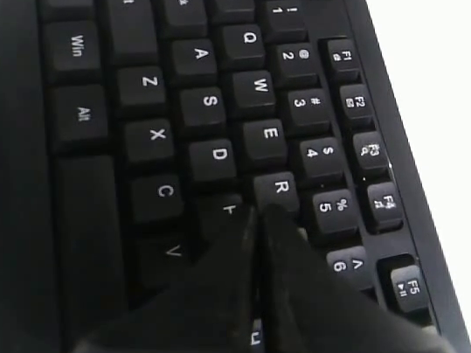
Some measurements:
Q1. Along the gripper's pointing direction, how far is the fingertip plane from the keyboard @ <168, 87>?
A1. Close to 4.5 cm.

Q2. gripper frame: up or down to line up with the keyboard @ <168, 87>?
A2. It's up in the gripper's frame.

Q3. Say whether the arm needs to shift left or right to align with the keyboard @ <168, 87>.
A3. My answer: left.

